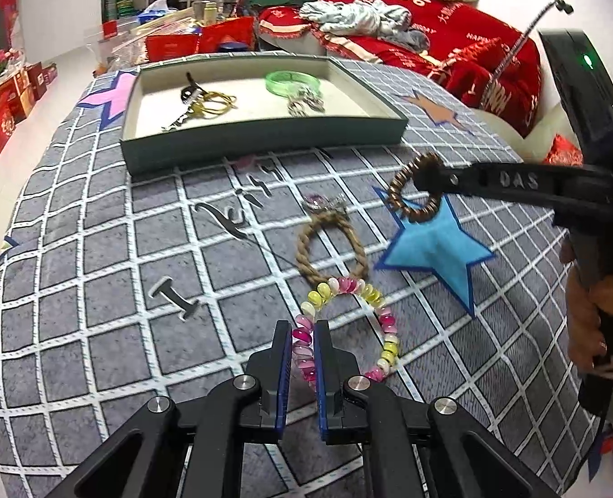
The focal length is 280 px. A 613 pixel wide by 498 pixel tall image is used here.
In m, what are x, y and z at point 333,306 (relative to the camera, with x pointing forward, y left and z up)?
(0.164, -0.016, -0.035)

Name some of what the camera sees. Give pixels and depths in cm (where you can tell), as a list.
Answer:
- shallow tray (254, 147): 23.2 cm
- pink-and-yellow bead bracelet (384, 323)

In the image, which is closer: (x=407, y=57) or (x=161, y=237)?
(x=161, y=237)

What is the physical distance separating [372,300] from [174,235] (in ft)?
0.442

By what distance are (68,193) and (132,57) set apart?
0.724 metres

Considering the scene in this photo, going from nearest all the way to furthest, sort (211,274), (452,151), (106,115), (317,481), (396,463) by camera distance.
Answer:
(396,463) → (317,481) → (211,274) → (106,115) → (452,151)

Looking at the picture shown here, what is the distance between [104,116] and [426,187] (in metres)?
0.363

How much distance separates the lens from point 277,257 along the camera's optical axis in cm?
17.8

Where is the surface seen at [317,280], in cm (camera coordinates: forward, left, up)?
(16.7, -0.6, -1.9)

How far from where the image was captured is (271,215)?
197 mm

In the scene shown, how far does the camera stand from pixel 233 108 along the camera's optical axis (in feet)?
0.907

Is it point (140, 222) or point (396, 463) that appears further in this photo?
point (140, 222)

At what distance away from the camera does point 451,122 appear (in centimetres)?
40.7

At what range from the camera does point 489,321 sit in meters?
0.178

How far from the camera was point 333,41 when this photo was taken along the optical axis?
127.5 centimetres

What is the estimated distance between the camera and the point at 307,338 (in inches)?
4.97

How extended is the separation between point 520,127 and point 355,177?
4.987 feet

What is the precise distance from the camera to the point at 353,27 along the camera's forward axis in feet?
3.817
